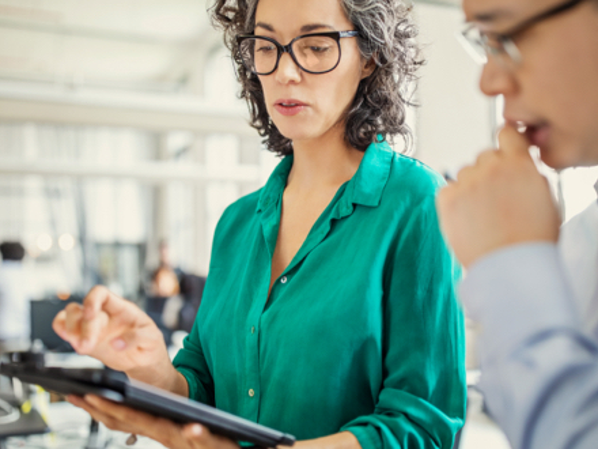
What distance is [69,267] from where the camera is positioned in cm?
1116

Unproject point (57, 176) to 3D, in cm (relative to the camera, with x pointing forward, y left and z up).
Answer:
(407, 156, 31)

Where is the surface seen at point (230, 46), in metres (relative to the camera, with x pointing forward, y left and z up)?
(1.32, 0.15, 0.38)

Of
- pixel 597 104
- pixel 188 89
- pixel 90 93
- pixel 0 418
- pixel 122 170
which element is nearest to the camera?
pixel 597 104

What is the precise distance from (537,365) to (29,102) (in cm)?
290

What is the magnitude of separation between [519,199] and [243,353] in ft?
2.06

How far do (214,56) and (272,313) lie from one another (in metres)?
8.51

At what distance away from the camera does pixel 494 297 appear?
20.9 inches

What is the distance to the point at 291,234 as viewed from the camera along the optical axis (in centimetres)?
111

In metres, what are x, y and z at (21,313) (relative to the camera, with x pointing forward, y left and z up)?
(5.59, 2.46, -0.79)

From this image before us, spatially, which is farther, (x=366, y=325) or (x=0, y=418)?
(x=0, y=418)

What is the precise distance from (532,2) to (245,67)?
807mm

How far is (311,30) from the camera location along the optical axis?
3.40 feet

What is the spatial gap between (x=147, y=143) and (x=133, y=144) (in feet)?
0.90

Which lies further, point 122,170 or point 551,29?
point 122,170

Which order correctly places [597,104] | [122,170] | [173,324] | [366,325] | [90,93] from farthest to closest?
1. [173,324]
2. [122,170]
3. [90,93]
4. [366,325]
5. [597,104]

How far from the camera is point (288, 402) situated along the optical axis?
96cm

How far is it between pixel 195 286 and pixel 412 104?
18.5ft

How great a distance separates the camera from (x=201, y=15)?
7.90 m

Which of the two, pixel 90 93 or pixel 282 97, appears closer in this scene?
pixel 282 97

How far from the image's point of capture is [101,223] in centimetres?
1157

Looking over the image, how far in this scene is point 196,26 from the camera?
8.39 metres

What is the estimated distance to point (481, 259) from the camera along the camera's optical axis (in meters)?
0.55
